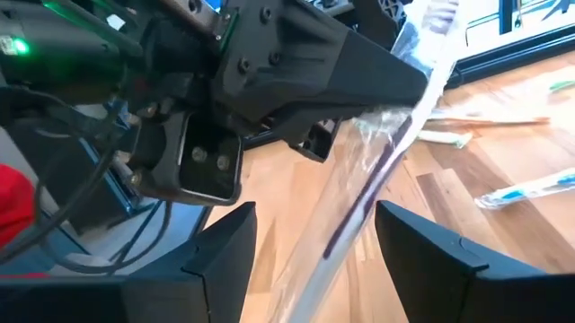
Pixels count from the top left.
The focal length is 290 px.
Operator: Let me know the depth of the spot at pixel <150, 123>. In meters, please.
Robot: 0.133 m
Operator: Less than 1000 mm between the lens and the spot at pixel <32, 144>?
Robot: no
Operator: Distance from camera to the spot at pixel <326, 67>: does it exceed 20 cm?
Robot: no
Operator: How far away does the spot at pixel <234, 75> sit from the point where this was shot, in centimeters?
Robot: 11.8 cm
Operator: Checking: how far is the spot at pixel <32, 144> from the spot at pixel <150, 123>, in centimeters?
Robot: 269.0 cm
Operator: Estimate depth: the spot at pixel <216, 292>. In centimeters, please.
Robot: 6.5 cm
